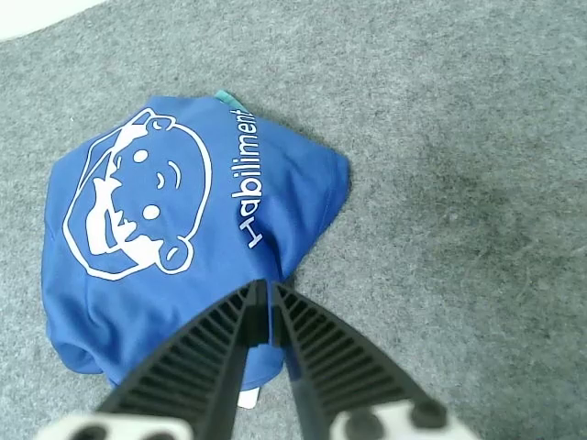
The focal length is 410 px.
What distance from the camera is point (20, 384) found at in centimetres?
36.5

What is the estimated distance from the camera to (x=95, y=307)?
11.69 inches

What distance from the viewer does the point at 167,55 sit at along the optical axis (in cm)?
40.5

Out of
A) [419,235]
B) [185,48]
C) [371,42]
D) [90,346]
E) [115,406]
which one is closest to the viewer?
[115,406]

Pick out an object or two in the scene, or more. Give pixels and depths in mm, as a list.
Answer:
- blue shirt (183, 229): 284 mm

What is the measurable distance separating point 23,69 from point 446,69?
0.440m

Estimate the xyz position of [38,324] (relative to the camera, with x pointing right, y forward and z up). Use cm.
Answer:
(-22.9, 37.4, -9.4)

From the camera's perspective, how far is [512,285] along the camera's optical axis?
0.281m

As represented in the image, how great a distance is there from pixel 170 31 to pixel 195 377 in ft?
1.320

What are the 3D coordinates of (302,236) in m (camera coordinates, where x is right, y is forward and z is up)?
(0.007, 0.289, -0.011)

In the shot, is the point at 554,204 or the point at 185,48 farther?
the point at 185,48

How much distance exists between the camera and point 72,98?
0.426 metres

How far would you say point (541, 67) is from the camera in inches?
12.14

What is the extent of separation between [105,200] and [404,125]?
0.235 meters

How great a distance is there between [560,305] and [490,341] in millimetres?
50

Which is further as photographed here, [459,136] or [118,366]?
[459,136]

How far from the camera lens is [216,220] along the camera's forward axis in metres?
0.273

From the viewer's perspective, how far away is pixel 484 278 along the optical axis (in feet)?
0.939
